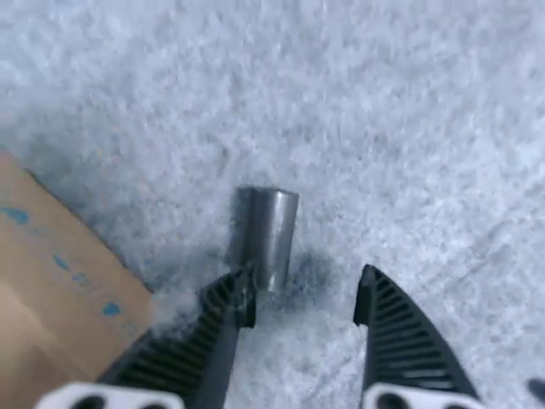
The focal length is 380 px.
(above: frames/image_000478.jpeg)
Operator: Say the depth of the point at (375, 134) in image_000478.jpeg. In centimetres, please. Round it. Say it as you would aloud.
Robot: fourteen centimetres
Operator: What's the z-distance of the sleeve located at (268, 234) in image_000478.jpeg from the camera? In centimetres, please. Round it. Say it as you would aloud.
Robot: fourteen centimetres
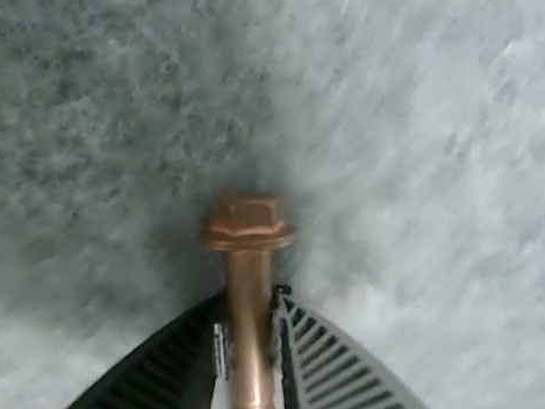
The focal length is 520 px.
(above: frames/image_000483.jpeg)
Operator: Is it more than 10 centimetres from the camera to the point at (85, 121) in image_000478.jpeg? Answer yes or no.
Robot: yes
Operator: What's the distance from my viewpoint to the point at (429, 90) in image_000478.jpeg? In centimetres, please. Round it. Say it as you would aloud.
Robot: fourteen centimetres
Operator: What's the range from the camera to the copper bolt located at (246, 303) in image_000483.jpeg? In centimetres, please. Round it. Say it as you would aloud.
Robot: ten centimetres
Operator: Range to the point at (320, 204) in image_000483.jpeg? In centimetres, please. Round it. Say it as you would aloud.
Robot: ten centimetres
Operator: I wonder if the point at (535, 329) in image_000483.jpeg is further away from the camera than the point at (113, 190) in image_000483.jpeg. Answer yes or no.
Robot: yes
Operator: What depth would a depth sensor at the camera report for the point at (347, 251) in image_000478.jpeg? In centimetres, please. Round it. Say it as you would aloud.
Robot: fifteen centimetres
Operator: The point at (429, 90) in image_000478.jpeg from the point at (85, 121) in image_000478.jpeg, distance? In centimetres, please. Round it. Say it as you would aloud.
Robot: fourteen centimetres
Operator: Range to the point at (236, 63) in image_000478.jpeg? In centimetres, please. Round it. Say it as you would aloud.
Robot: fifteen centimetres
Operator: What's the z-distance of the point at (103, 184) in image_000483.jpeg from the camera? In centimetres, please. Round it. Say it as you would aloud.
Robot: nine centimetres
